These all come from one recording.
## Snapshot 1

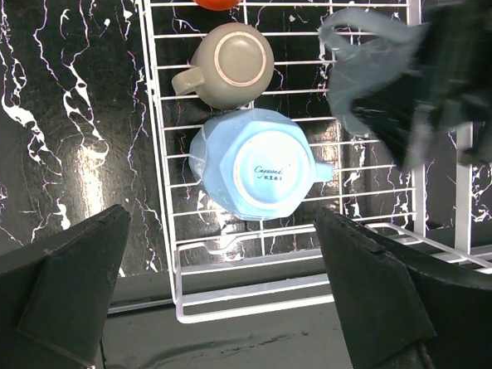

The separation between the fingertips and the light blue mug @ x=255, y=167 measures 52 mm.
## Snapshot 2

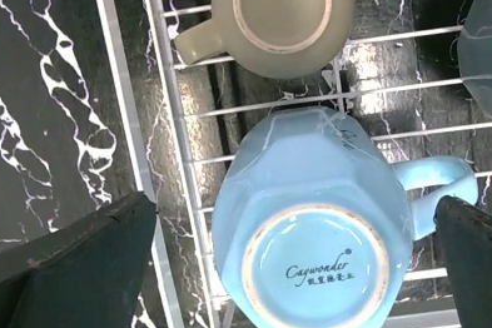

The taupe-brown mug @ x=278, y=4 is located 88 mm from the end effector's fingertips.
